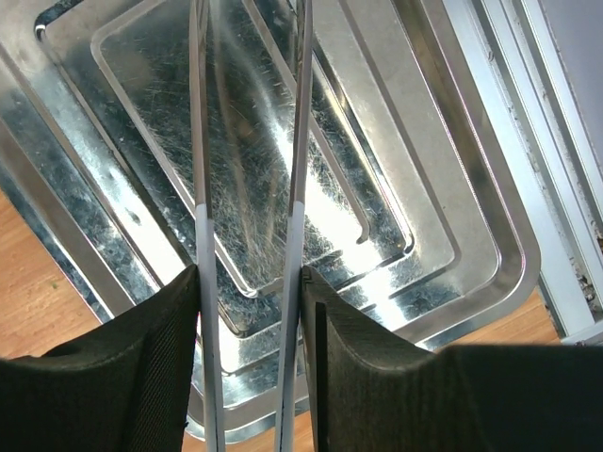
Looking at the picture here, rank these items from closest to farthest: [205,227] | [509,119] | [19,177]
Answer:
[205,227], [19,177], [509,119]

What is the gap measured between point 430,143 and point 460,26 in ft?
0.223

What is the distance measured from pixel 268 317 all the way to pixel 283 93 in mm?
140

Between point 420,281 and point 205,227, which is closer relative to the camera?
point 205,227

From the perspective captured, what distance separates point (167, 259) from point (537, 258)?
229mm

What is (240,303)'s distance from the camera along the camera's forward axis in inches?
10.22

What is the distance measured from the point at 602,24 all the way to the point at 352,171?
0.531 ft

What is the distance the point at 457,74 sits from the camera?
0.747 ft

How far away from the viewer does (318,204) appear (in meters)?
0.246

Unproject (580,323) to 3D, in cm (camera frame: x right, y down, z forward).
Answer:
(20.4, 7.2, 31.3)

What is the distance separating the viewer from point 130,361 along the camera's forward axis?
69 mm

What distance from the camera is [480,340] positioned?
0.938 feet

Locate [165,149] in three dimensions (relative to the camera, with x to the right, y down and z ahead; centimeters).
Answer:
(-7.9, -4.5, 22.9)

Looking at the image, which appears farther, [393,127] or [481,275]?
[481,275]

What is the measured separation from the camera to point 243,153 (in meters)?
0.233

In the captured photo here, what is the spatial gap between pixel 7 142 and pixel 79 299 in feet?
0.342

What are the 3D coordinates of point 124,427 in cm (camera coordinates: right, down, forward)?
(-3.0, 3.4, 6.6)

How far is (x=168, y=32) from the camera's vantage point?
0.212 m

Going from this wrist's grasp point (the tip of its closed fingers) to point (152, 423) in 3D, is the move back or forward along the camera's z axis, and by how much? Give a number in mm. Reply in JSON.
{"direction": "back", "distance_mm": 66}

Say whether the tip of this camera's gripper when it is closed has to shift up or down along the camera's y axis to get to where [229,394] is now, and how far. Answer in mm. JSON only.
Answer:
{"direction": "down", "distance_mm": 98}

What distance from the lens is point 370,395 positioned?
5.4 cm

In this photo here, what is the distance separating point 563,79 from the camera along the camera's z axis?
29.0cm

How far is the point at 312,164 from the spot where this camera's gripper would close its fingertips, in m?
0.110

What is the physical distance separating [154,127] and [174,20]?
58 millimetres

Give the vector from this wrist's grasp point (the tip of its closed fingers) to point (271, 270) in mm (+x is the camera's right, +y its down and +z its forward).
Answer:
(-1, 9, 107)

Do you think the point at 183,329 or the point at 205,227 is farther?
the point at 205,227

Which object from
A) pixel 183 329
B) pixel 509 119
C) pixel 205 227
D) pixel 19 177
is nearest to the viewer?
pixel 183 329
